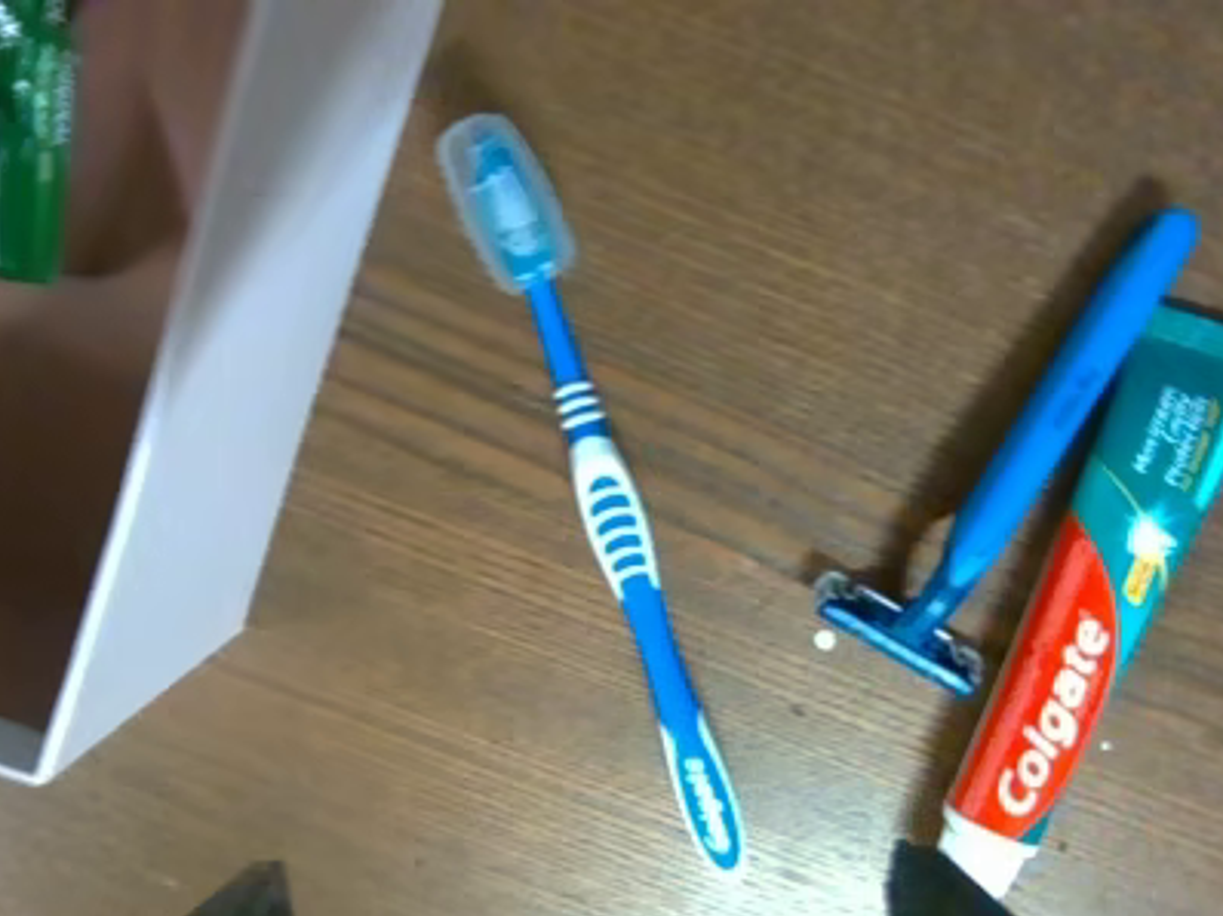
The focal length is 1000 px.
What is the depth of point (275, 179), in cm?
15.5
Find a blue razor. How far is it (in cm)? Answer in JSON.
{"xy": [908, 628], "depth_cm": 22.7}
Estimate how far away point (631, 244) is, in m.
0.227
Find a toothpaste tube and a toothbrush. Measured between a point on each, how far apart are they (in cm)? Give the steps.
Toothpaste tube: at (1199, 382), depth ~ 21.6 cm
Toothbrush: at (496, 182), depth ~ 20.6 cm
Difference across the image ~ 15.8 cm
Depth difference = 21.6 - 20.6 = 1.0 cm
Distance = sqrt(difference across the image**2 + depth difference**2) = sqrt(15.8**2 + 1.0**2) = 15.8 cm
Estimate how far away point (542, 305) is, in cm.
22.4
